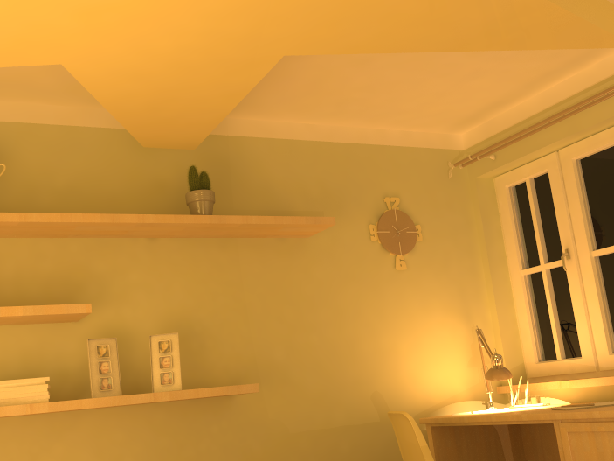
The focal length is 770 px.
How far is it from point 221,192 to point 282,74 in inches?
28.4

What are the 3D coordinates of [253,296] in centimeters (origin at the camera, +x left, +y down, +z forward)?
(28, 34, 400)

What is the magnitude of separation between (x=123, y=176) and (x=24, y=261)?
651mm

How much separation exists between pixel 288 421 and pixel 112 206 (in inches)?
54.9

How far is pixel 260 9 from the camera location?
2.57 m

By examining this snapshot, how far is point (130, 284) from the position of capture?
370 cm

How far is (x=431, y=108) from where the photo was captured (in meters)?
4.42

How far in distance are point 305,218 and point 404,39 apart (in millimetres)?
1228

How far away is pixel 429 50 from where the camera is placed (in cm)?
305

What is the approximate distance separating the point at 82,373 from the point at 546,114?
2808 millimetres

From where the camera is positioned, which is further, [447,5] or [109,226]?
[109,226]

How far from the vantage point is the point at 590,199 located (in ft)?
14.0

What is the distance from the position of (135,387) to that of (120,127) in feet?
4.24

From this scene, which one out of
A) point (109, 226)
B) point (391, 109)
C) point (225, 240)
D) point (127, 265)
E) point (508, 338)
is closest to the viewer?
point (109, 226)

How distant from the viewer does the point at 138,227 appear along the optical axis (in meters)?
3.55

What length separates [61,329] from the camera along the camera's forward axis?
3490 millimetres

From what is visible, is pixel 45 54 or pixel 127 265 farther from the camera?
pixel 127 265

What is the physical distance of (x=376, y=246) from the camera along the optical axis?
4.44m

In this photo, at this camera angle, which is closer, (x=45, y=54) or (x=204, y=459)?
(x=45, y=54)

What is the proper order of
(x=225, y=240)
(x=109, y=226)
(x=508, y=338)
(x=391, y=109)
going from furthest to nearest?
(x=508, y=338)
(x=391, y=109)
(x=225, y=240)
(x=109, y=226)

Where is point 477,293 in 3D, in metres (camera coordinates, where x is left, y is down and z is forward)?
(-1.02, 0.38, 4.71)

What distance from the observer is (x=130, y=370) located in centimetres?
360

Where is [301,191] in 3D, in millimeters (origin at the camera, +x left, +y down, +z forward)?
(30, -217, 4287)
